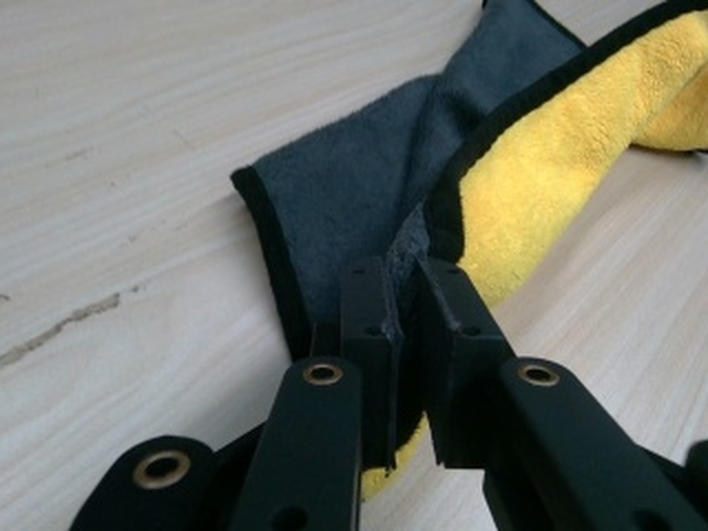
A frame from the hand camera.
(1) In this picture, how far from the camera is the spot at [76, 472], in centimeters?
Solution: 14.2 centimeters or so.
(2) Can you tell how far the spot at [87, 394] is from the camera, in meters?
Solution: 0.156 meters.
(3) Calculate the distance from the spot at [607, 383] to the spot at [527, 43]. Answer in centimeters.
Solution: Approximately 25.2 centimeters.
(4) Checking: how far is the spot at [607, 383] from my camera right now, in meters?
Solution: 0.190 meters, roughly.
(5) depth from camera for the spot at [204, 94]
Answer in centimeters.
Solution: It's roughly 26.2 centimeters from the lens.
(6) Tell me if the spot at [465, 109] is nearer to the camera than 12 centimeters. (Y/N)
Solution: N.
